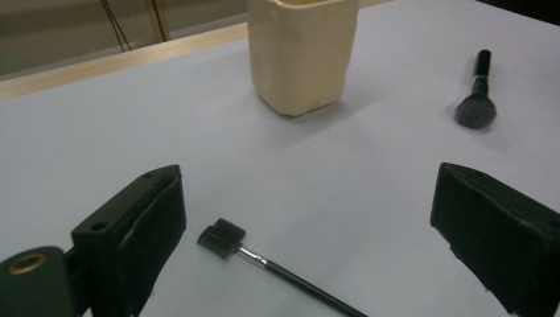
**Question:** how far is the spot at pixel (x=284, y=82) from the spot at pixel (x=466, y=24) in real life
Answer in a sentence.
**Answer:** Taking depth into account, the spot at pixel (x=466, y=24) and the spot at pixel (x=284, y=82) are 39.6 cm apart.

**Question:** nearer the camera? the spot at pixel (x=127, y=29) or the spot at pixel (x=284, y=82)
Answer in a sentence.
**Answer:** The spot at pixel (x=127, y=29) and the spot at pixel (x=284, y=82) differ in depth, and the closer of them is the spot at pixel (x=284, y=82).

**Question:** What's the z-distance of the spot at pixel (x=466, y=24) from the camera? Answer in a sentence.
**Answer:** The range from the camera to the spot at pixel (x=466, y=24) is 46.4 cm.

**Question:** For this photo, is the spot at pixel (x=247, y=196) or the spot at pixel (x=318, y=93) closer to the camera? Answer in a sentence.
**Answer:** In the depth comparison of the spot at pixel (x=247, y=196) and the spot at pixel (x=318, y=93), the closer one is the spot at pixel (x=247, y=196).

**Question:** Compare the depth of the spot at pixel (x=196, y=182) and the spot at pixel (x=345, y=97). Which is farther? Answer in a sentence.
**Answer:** In this photo, of the spot at pixel (x=196, y=182) and the spot at pixel (x=345, y=97), the more distant one is the spot at pixel (x=345, y=97).

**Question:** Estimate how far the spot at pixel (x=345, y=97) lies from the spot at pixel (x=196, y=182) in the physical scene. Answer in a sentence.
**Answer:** Between the spot at pixel (x=196, y=182) and the spot at pixel (x=345, y=97), the distance is 18.8 cm.

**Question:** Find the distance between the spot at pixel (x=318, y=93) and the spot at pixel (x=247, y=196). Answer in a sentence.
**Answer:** From the spot at pixel (x=318, y=93) to the spot at pixel (x=247, y=196) it is 12.4 cm.

